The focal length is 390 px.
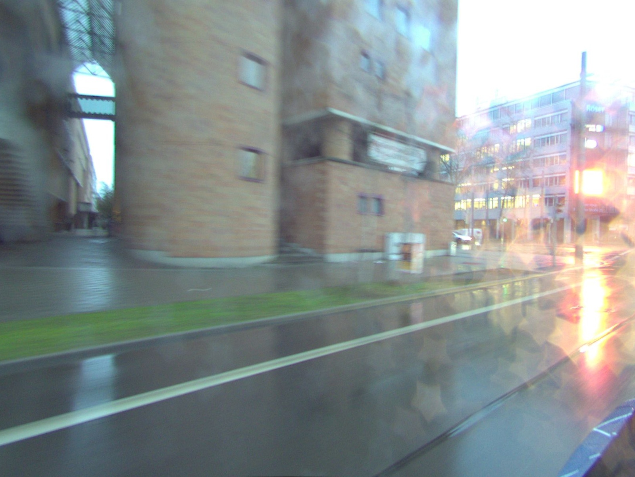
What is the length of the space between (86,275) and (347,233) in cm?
1119

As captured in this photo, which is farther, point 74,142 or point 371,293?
point 74,142

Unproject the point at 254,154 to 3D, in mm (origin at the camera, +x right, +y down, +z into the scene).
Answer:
(-2714, -3447, 16651)

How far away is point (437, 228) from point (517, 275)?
9048 millimetres

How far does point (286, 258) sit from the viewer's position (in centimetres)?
1622

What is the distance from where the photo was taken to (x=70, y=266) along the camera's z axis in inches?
444

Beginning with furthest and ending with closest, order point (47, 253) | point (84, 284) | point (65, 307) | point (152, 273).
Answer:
point (47, 253) → point (152, 273) → point (84, 284) → point (65, 307)

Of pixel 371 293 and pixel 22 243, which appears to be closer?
pixel 371 293

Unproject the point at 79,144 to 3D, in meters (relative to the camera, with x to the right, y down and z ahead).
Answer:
(-40.88, -15.58, 64.78)

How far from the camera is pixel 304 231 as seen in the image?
18.4m

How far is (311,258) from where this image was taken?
16689mm

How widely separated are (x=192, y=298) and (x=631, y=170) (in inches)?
3136

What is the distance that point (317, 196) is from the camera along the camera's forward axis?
17.9 meters

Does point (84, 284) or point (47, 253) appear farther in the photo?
point (47, 253)

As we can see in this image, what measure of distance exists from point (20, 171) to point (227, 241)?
7384 millimetres

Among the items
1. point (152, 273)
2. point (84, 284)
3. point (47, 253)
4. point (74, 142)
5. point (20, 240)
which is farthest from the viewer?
point (74, 142)

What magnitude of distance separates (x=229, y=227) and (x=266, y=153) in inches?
126

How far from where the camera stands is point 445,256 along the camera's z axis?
22750mm

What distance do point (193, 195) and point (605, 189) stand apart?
7102 centimetres

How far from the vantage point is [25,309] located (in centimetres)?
638

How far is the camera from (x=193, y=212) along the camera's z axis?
1330cm

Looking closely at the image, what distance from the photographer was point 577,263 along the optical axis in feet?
71.2

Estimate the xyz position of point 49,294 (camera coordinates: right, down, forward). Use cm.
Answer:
(-539, 109, 759)
